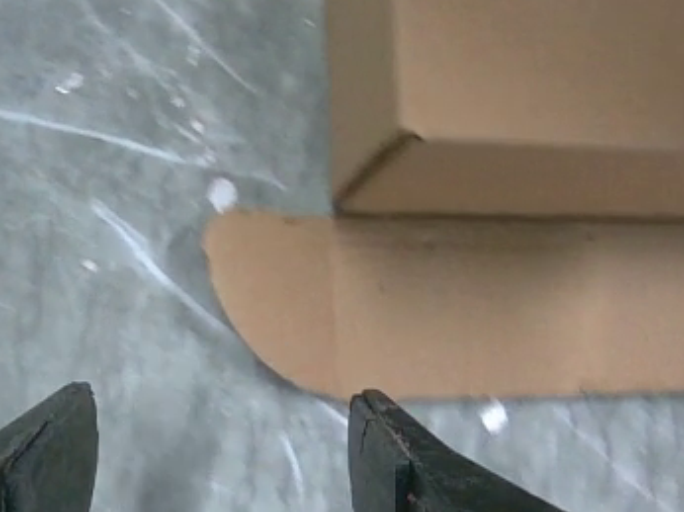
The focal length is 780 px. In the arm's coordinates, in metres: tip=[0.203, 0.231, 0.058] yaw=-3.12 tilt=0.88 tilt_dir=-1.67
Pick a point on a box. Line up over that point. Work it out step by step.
Box: pixel (599, 170)
Spot straight below the gripper: (211, 371)
Error right in the image ≈ 0.078 m
Error up in the image ≈ 0.046 m
Image right, in the arm's axes = (cos(yaw), sin(yaw)) = (cos(-3.12), sin(-3.12)) = (-1.000, -0.022)
Image up, in the arm's axes = (-sin(yaw), cos(yaw)) = (0.022, -1.000)
Move = error right · image right + error up · image up = 0.078 · (-1.000, -0.022) + 0.046 · (0.022, -1.000) = (-0.077, -0.048) m
Goal = tip + move = (0.203, 0.231) + (-0.077, -0.048) = (0.126, 0.183) m
Distance to move = √((-0.077)² + (-0.048)²) = 0.091 m
Lined up before the move (within 0.02 m)? 0.091 ≥ 0.02, so no
